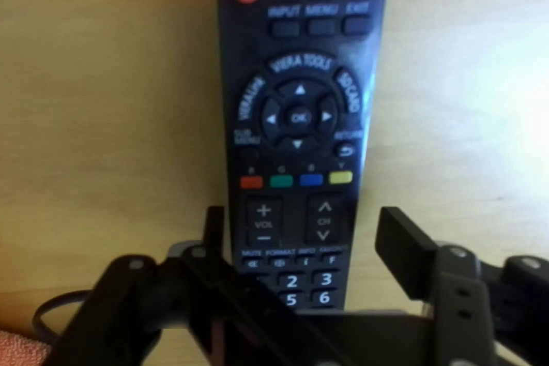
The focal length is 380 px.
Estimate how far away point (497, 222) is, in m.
0.181
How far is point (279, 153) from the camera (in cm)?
13.1
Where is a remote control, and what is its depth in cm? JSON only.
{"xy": [299, 45], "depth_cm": 11.5}
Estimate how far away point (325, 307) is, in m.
0.167
